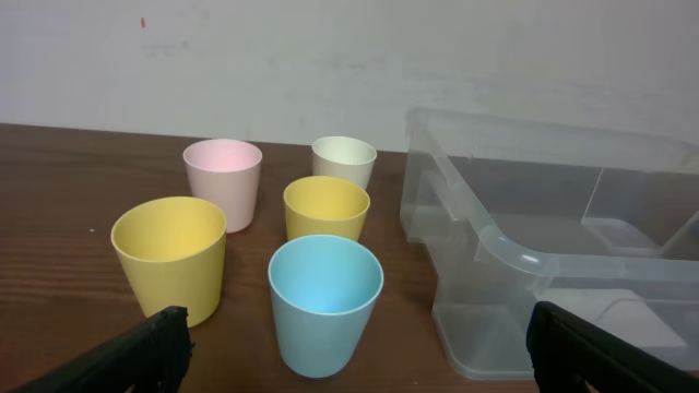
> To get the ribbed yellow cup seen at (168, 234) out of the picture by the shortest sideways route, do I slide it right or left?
Left.
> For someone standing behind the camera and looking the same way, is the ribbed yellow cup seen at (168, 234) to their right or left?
Left.
